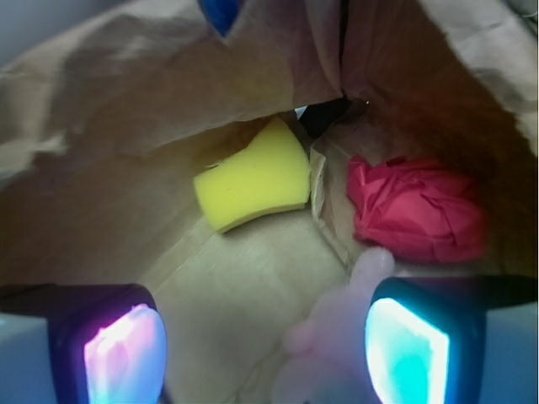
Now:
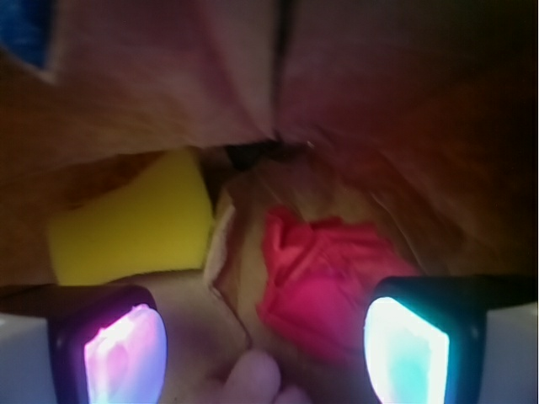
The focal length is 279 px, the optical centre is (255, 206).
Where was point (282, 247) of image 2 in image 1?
[367, 182]
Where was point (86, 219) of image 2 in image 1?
[220, 175]
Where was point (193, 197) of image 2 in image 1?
[295, 152]
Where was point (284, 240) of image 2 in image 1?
[366, 177]
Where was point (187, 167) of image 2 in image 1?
[286, 130]
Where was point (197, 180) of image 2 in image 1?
[295, 139]
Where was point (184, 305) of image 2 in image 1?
[291, 240]
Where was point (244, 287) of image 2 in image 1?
[337, 220]
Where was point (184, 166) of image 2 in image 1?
[283, 130]
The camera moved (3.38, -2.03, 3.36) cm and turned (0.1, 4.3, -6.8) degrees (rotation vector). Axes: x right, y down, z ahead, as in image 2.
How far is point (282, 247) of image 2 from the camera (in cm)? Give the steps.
In image 1: (367, 182)
Lens distortion: small
Without the rotation = (367, 182) rotated by (-0.1, -4.3, 6.8) degrees = (345, 195)
Disparity in x = 345 − 282 = 63 px
Pixels from centre = 345 − 255 = 90 px
Depth = (focal length × move right − pixels from centre × move ahead) / disparity = (279 × 3.38 − 90 × 3.36) / 63 = (943.02 − 302.4) / 63 = 640.62 / 63 = 10.2 cm
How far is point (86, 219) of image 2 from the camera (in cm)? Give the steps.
In image 1: (220, 175)
Lens distortion: too large to triangulate
Depth by eye ≈ 9.2 cm
